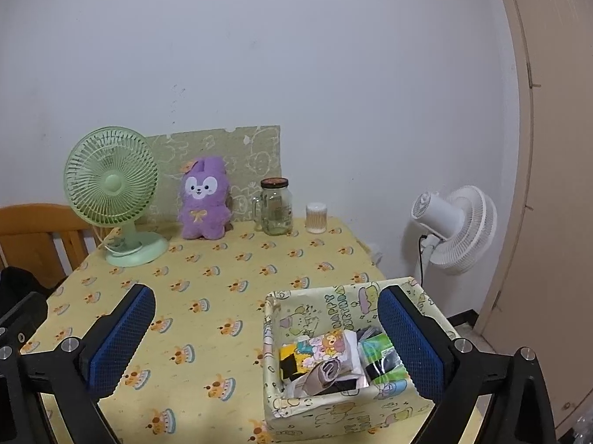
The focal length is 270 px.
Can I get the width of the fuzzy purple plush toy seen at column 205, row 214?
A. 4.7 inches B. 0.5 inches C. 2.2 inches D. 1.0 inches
A. 4.7 inches
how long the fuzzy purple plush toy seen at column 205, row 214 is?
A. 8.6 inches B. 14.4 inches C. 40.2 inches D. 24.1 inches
A. 8.6 inches
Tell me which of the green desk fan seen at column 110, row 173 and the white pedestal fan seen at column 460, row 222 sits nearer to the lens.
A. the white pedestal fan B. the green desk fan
B. the green desk fan
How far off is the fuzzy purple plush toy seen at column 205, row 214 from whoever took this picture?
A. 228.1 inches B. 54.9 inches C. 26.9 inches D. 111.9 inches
C. 26.9 inches
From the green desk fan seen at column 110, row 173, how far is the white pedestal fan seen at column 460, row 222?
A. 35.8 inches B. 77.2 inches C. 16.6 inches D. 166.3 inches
A. 35.8 inches
